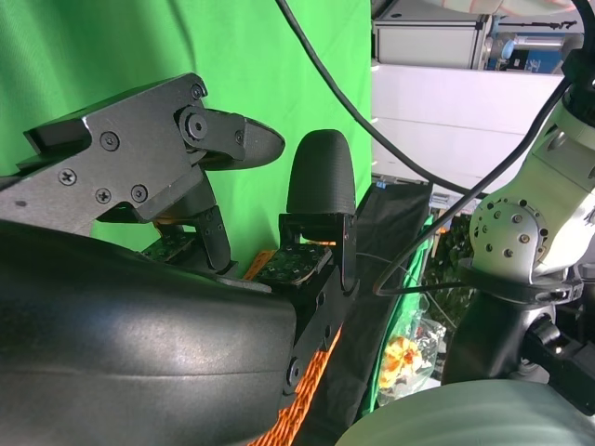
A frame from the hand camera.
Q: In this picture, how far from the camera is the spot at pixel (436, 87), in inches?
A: 83.8in
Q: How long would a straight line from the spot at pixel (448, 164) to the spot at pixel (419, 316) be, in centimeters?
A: 170.7cm
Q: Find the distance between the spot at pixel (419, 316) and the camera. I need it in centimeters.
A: 99.0cm
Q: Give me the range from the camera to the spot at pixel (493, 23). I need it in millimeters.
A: 2285mm
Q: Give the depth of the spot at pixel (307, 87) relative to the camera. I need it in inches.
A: 18.3in
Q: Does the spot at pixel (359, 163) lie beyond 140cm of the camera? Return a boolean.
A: False
